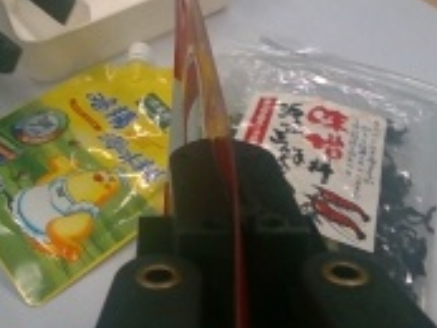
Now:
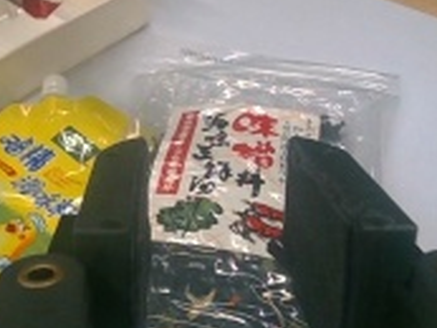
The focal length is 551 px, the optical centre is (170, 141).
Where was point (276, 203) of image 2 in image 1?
[343, 193]
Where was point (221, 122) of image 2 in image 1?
[296, 111]
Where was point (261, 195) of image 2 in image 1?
[329, 183]
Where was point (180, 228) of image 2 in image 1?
hidden
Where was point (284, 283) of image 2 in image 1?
hidden
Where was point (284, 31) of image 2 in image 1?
[355, 34]
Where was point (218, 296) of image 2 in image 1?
hidden
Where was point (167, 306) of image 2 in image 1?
hidden
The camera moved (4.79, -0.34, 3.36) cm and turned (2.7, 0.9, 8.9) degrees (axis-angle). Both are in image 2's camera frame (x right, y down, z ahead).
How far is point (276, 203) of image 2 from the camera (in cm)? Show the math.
Match in image 1: (343, 193)
Lens distortion: small
Corrected for the turn = (343, 193) rotated by (-2.7, -0.9, -8.9) degrees = (342, 192)
Disparity in x = 342 − 276 = 66 px
Pixels from centre = 342 − 170 = 172 px
Depth = (focal length × move right − pixels from centre × move ahead) / disparity = (551 × 4.79 − 172 × 3.36) / 66 = (2639.29 − 577.92) / 66 = 2061.37 / 66 = 31.2 cm
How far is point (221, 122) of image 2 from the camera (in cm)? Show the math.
Match in image 1: (296, 111)
Lens distortion: small
Corrected for the turn = (296, 111) rotated by (-2.7, -0.9, -8.9) degrees = (283, 119)
Disparity in x = 283 − 221 = 62 px
Pixels from centre = 283 − 170 = 113 px
Depth = (focal length × move right − pixels from centre × move ahead) / disparity = (551 × 4.79 − 113 × 3.36) / 62 = (2639.29 − 379.68) / 62 = 2259.61 / 62 = 36.4 cm
